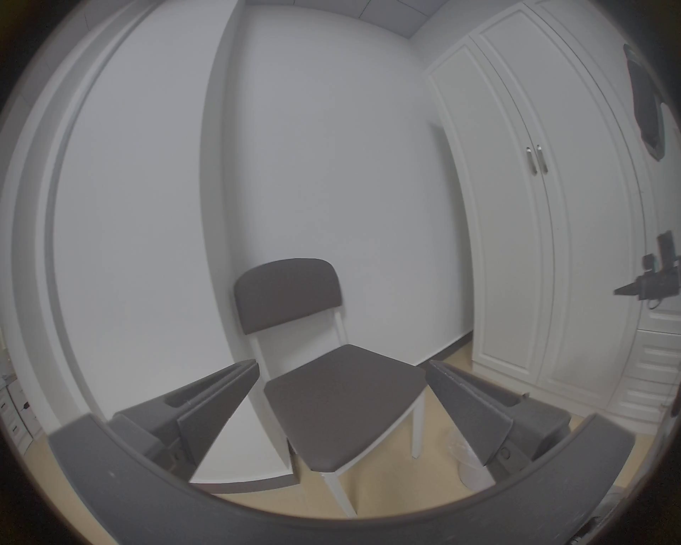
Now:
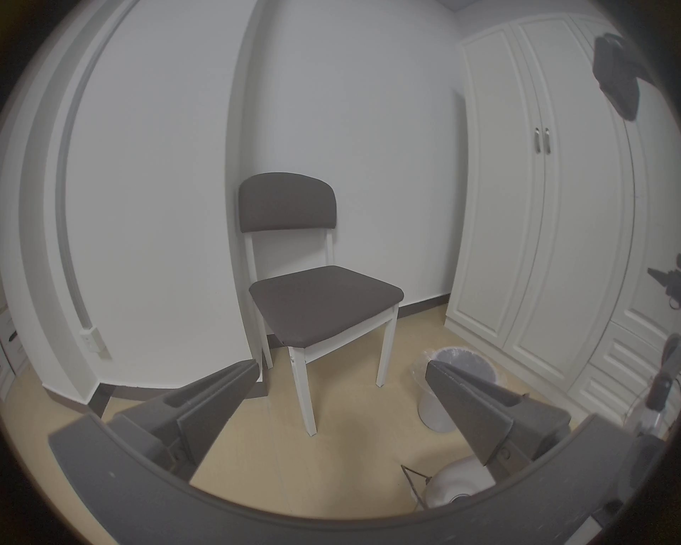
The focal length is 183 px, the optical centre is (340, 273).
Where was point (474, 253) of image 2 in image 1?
[489, 293]
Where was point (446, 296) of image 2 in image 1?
[467, 337]
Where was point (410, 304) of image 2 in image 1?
[432, 356]
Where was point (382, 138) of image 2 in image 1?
[372, 197]
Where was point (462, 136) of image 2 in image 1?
[449, 170]
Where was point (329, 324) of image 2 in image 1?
[356, 441]
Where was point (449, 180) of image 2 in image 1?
[447, 220]
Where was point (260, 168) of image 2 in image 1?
[253, 258]
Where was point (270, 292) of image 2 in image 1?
[286, 399]
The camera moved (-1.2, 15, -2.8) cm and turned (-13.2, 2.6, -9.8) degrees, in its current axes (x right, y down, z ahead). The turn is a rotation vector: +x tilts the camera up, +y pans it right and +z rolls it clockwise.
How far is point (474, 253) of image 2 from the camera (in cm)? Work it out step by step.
In image 1: (489, 293)
Lens distortion: too large to triangulate
Depth ≈ 81.9 cm
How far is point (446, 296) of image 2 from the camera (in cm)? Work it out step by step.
In image 1: (467, 337)
Lens distortion: too large to triangulate
Depth ≈ 132.6 cm
